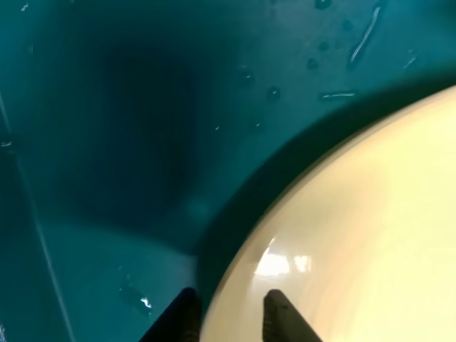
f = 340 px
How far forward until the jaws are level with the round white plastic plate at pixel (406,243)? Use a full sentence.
The approach depth from the fingertips to the round white plastic plate at pixel (406,243) is about 2.3 cm.
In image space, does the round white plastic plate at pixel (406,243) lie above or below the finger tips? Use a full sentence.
The round white plastic plate at pixel (406,243) appears above the finger tips in the photo.
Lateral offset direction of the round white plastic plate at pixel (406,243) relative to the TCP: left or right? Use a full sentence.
Relative to my fingers, the round white plastic plate at pixel (406,243) is on my right.
